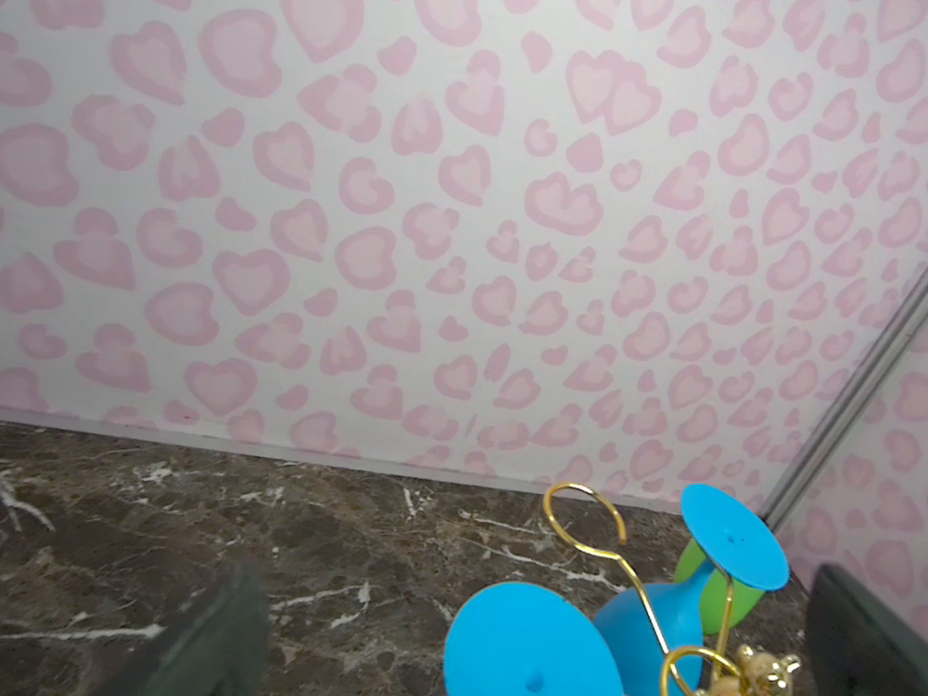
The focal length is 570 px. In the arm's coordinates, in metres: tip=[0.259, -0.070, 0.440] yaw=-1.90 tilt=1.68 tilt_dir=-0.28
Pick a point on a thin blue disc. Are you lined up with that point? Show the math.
Thin blue disc: pixel (729, 530)
Going straight down, the gripper lands: below the picture
Error right in the picture ≈ 0.201 m
Error up in the picture ≈ 0.219 m
Picture right, in the arm's axes = (cos(yaw), sin(yaw)) = (cos(-1.90), sin(-1.90)) = (-0.323, -0.946)
Picture up, in the arm's axes = (-sin(yaw), cos(yaw)) = (0.946, -0.323)
Move = error right * picture right + error up * picture up = 0.201 * (-0.323, -0.946) + 0.219 * (0.946, -0.323) = (0.142, -0.261) m
Target = tip + move = (0.259, -0.070) + (0.142, -0.261) = (0.401, -0.331) m
Length of the move = sqrt(0.142^2 + (-0.261)^2) = 0.297 m
Lined up (within 0.02 m)? 0.297 >= 0.02, so no
